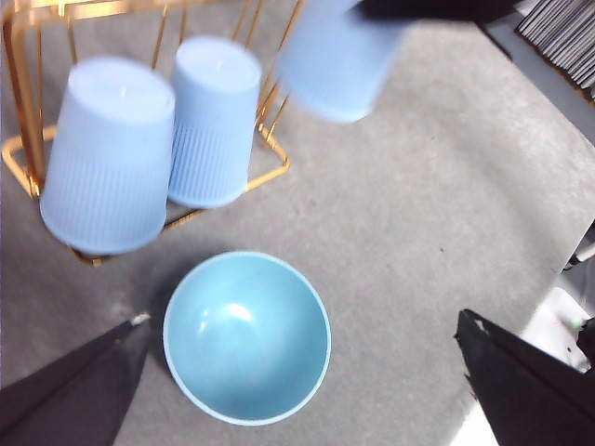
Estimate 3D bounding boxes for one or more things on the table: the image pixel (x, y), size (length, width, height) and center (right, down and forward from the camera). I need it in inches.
- light blue bowl: [246, 335]; [4.6, 4.5, 2.2]; [-1.6, 3.5, 12.6] in

